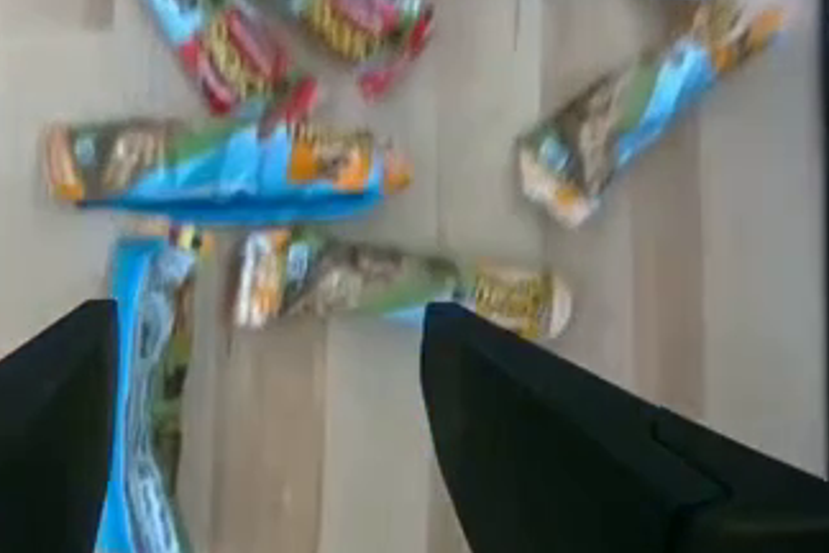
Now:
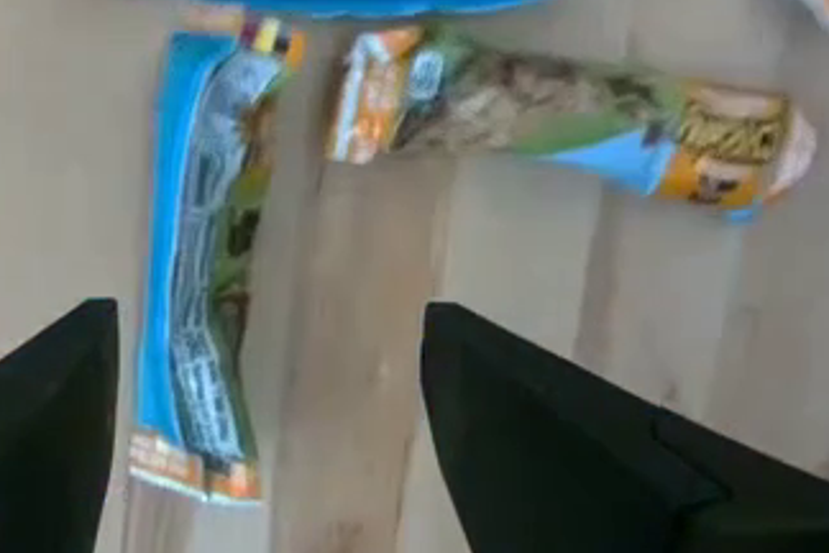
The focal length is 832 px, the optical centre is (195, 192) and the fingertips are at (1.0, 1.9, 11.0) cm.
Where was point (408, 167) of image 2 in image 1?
[291, 332]
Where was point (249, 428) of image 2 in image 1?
[187, 537]
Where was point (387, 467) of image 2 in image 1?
out of view
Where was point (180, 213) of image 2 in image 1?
[130, 364]
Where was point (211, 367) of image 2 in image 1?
[156, 487]
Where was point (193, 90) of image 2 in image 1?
[136, 275]
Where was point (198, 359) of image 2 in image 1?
[146, 481]
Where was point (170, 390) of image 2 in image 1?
[125, 507]
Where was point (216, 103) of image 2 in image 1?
[153, 283]
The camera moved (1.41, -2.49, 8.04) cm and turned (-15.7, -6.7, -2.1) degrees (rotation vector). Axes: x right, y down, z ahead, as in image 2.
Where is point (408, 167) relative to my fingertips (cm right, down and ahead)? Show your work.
Match in image 1: (291, 332)
Lens distortion: small
Without the rotation = (291, 332) rotated by (15.7, 6.7, 2.1) degrees = (390, 108)
Disparity in y = 108 − 167 = -59 px
Pixels from centre = 108 − 192 = -84 px
Depth = (focal length × move down − pixels from centre × move ahead) / disparity = (832 × (-2.49) − (-84) × 8.04) / (-59) = (-2071.68 − (-675.36)) / (-59) = -1396.32 / (-59) = 23.7 cm
Right of the camera = (x − centre x) × depth / focal length = (408 − 195) × 23.7 / 832 = 6.1 cm
Down from the camera = (y − centre y) × depth / focal length = (167 − 192) × 23.7 / 832 = -0.7 cm
From the fingertips = (right, down, depth) − fingertips = (6.1, -0.7, 23.7) − (1.0, 1.9, 11.0) = (5.1, -2.6, 12.7) cm
Between the fingers? no
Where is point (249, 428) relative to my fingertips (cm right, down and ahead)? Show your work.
Match in image 1: (187, 537)
Lens distortion: small
Without the rotation = (187, 537) rotated by (15.7, 6.7, 2.1) degrees = (275, 294)
Disparity in y = 294 − 428 = -134 px
Pixels from centre = 294 − 192 = 102 px
Depth = (focal length × move down − pixels from centre × move ahead) / disparity = (832 × (-2.49) − 102 × 8.04) / (-134) = (-2071.68 − 820.08) / (-134) = -2891.76 / (-134) = 21.6 cm
Right of the camera = (x − centre x) × depth / focal length = (249 − 195) × 21.6 / 832 = 1.4 cm
Down from the camera = (y − centre y) × depth / focal length = (428 − 192) × 21.6 / 832 = 6.1 cm
From the fingertips = (right, down, depth) − fingertips = (1.4, 6.1, 21.6) − (1.0, 1.9, 11.0) = (0.4, 4.2, 10.6) cm
Between the fingers? no
